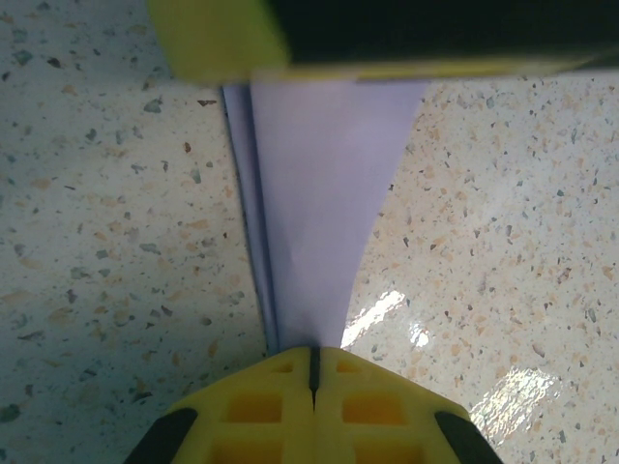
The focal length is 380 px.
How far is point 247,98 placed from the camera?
0.09 m

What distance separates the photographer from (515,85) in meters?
0.12

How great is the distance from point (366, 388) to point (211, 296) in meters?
0.04

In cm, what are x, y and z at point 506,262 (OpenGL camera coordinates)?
(6.2, -1.0, -11.7)

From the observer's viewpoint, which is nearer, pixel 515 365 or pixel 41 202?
pixel 41 202

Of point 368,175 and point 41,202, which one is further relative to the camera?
point 368,175

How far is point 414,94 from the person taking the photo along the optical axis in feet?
0.36

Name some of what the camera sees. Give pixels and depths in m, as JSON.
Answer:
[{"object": "blurred yellow-and-black block", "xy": [218, 39], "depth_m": 0.049}, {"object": "paper", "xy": [324, 193], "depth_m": 0.098}]

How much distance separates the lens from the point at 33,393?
77 millimetres

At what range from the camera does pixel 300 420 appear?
0.197ft

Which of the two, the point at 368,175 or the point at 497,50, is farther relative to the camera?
the point at 368,175

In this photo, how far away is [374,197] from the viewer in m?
0.10

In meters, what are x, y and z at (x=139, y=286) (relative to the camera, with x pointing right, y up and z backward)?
(-0.038, -0.012, -0.084)

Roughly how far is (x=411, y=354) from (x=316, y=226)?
4.5cm

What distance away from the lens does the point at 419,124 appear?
0.11 m

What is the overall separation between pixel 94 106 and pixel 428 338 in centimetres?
10.3

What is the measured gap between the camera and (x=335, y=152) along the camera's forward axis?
99 mm

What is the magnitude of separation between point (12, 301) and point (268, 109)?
0.229 ft
